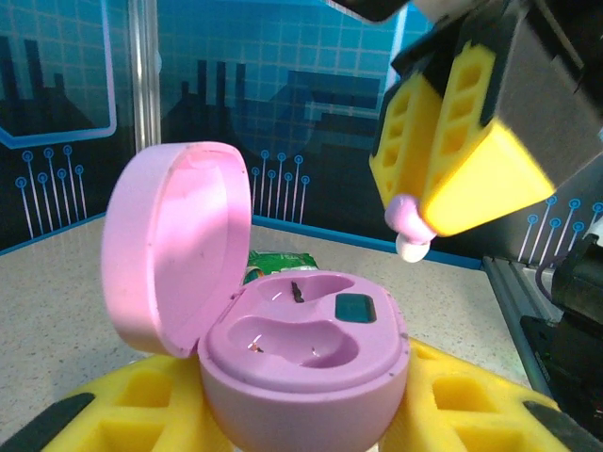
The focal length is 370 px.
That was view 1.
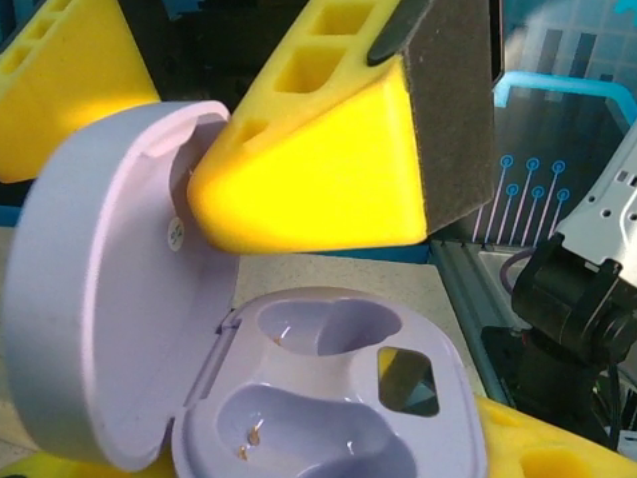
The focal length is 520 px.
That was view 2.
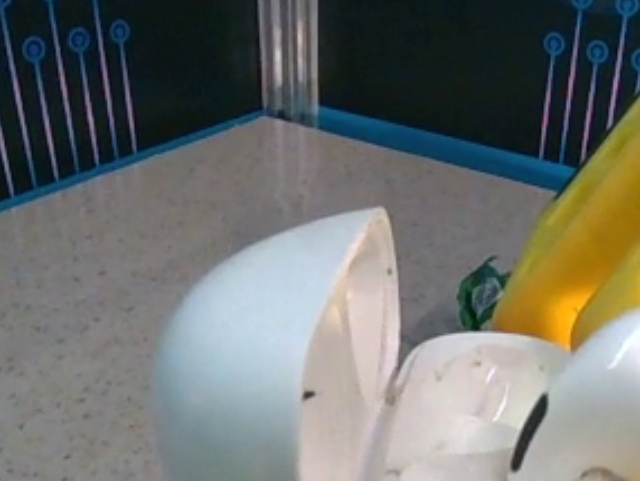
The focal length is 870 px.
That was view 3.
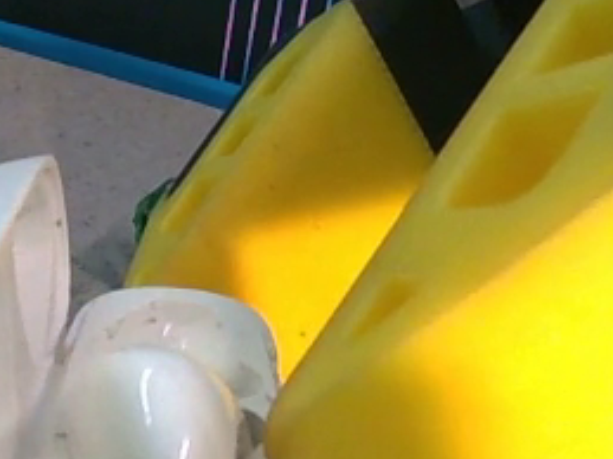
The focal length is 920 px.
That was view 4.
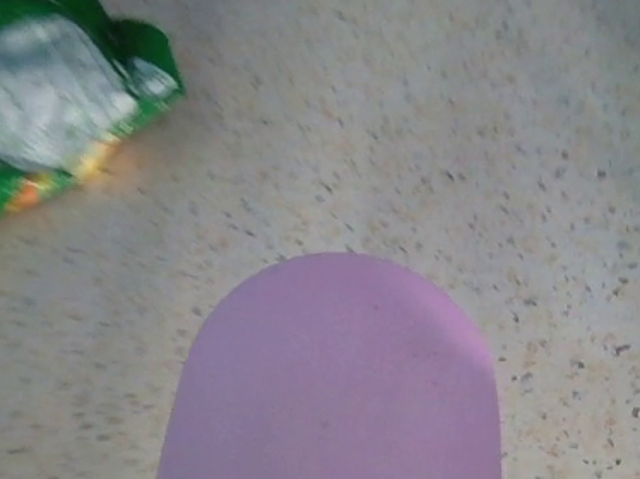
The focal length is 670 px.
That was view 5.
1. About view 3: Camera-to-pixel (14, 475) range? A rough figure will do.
roughly 370 mm
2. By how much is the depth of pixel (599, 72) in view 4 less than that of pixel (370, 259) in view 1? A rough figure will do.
568 mm
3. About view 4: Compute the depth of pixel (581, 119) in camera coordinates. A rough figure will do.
roughly 66 mm
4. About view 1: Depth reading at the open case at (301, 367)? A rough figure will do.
roughly 56 mm
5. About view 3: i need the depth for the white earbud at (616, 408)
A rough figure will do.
roughly 61 mm
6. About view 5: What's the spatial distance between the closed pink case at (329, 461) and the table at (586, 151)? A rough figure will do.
roughly 222 mm
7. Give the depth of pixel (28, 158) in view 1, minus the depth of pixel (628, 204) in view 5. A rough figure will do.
338 mm
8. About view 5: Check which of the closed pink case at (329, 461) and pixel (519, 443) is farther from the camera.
pixel (519, 443)
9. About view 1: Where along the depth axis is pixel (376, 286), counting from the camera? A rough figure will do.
roughly 89 mm
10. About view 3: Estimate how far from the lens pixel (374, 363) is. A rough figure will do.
roughly 85 mm
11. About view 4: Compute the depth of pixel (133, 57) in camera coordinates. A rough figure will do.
roughly 741 mm
